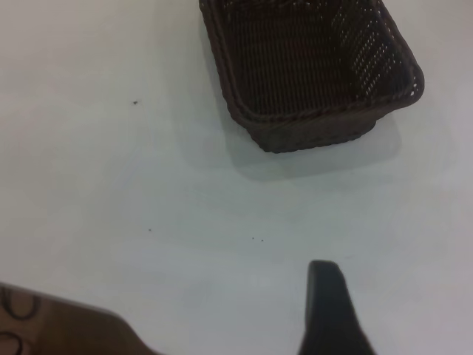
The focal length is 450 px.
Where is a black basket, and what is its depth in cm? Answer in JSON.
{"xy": [311, 73], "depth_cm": 56.7}
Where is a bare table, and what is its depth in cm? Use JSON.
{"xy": [110, 185], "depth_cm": 50.8}
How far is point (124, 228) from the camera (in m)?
0.480
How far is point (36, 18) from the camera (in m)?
0.646
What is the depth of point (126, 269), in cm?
45.7
